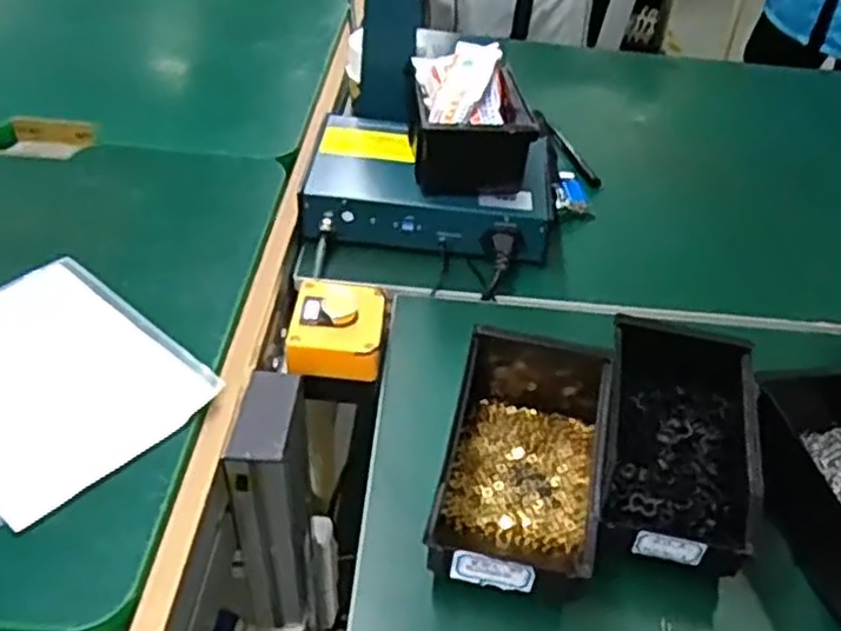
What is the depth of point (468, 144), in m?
0.732
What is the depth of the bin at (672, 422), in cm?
57.2
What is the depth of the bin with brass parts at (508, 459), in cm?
56.1
